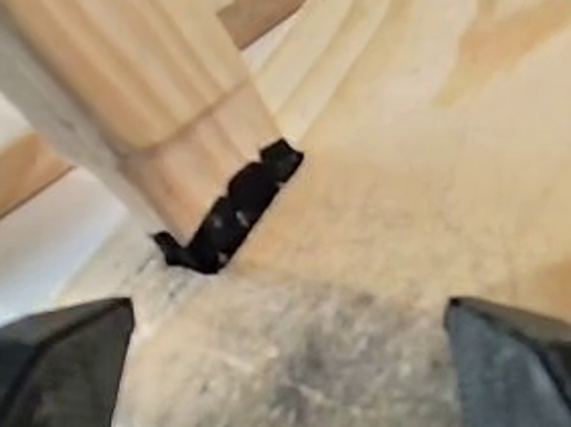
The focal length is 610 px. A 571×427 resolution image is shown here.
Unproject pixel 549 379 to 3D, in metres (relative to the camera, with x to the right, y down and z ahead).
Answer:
(0.028, 0.018, 0.064)

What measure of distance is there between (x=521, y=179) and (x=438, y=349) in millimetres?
39

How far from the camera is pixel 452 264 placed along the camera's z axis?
0.359 ft

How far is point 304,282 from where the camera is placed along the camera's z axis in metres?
0.114

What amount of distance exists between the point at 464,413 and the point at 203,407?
43 millimetres

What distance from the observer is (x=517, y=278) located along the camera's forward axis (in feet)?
0.344

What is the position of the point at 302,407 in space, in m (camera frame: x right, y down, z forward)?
(0.003, 0.032, 0.097)

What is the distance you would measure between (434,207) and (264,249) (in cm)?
3.4

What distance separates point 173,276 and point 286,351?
31 mm

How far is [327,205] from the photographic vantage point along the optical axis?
0.414 ft

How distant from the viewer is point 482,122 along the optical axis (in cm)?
13.2

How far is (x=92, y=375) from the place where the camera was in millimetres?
81

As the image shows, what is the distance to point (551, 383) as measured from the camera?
6.4 centimetres

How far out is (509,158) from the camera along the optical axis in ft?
0.403

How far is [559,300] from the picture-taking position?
0.100m

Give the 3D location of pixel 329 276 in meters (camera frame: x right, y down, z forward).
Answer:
(0.008, 0.012, 0.113)

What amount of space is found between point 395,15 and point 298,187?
6.5 centimetres
